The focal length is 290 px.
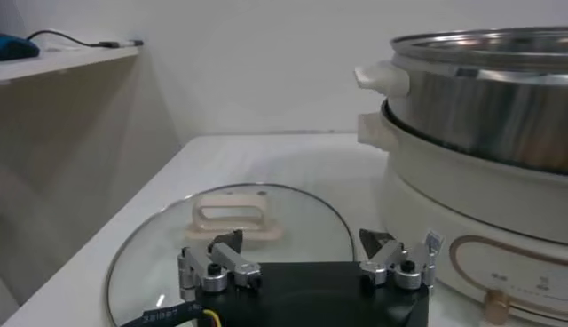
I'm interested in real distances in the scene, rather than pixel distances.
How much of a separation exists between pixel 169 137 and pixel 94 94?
0.195 meters

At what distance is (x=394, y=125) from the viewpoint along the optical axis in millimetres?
281

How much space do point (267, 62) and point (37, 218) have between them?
845 mm

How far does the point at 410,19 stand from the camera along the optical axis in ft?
1.846

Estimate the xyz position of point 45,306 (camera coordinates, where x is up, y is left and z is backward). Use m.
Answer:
(-0.142, 0.246, -0.295)

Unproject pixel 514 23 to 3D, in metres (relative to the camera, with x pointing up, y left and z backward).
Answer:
(0.270, -0.431, -0.547)

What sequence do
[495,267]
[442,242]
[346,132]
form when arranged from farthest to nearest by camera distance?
[346,132] → [442,242] → [495,267]

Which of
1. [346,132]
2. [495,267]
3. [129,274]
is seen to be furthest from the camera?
[346,132]

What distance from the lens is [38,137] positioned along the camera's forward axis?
2.453ft

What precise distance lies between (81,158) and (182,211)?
52.7 cm

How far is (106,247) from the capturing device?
1.208 ft

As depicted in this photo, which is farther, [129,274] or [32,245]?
[32,245]

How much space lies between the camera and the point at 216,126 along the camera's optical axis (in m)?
0.698

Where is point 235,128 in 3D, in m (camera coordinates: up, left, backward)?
(0.090, 0.122, -0.697)

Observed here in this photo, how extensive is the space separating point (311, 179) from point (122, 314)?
31.7 centimetres

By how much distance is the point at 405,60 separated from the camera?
0.261 metres

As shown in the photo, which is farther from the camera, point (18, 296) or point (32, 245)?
point (18, 296)

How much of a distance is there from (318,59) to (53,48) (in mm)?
524

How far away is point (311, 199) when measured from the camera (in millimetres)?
433

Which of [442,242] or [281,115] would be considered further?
[281,115]

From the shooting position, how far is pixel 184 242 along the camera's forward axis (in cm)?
36.6

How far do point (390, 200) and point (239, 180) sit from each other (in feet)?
0.861

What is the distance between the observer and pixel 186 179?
0.518 m
